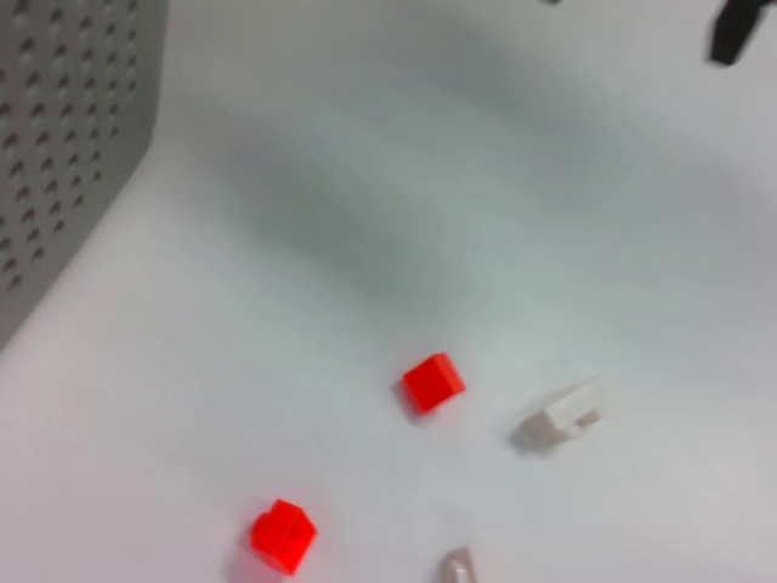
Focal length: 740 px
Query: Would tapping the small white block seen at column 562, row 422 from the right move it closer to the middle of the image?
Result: yes
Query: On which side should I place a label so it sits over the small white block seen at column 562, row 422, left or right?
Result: right
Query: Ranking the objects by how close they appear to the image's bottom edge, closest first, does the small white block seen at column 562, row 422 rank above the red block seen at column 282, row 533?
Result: no
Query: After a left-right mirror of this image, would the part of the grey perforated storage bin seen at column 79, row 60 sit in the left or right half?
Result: right
